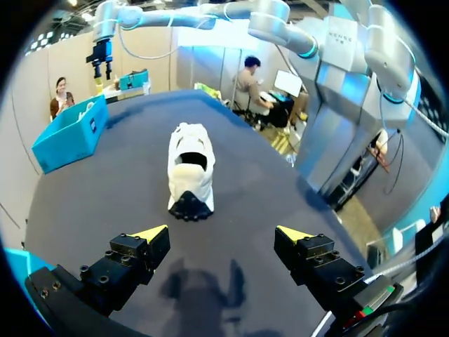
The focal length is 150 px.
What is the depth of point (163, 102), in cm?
74.8
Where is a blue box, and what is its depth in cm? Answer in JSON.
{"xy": [130, 81], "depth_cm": 119.1}
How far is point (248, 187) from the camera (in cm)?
36.5
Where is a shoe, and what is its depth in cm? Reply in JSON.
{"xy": [198, 187], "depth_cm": 23.6}
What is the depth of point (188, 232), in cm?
26.3
